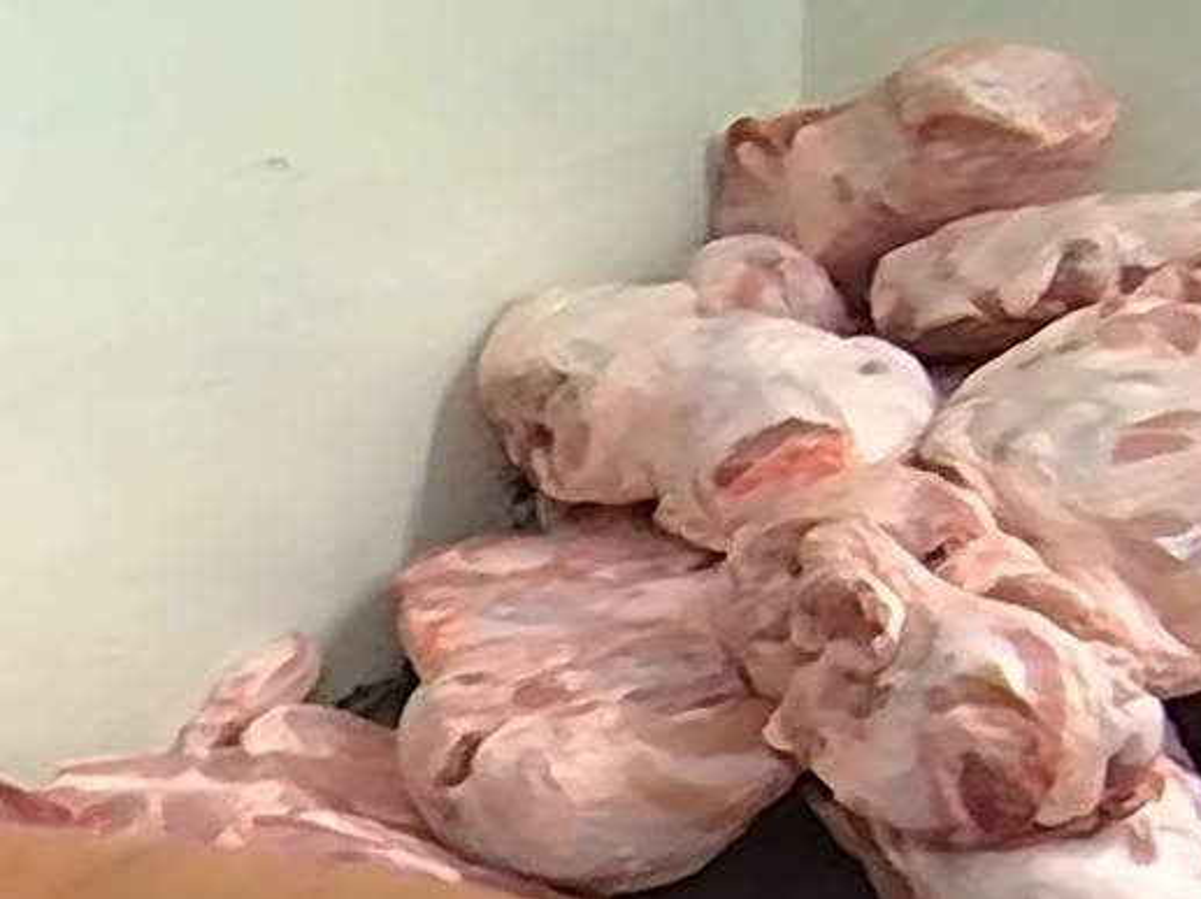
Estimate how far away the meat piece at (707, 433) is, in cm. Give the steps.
Opposite edges: (490, 329), (910, 451)
Actual span ≈ 32.2 cm
Apparent span = sqrt((910 - 490)^2 + (451 - 329)^2) = 437 px
Focal length ≈ 1690 px
Distance from the camera = focal length * actual span / apparent span = 1690 * 32.2 / 437 = 124.5 cm
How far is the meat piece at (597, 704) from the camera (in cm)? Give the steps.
Opposite edges: (397, 764), (794, 767)
Actual span ≈ 26.2 cm
Apparent span = sqrt((794 - 397)^2 + (767 - 764)^2) = 397 px
Distance from the camera = focal length * actual span / apparent span = 1690 * 26.2 / 397 = 111.5 cm
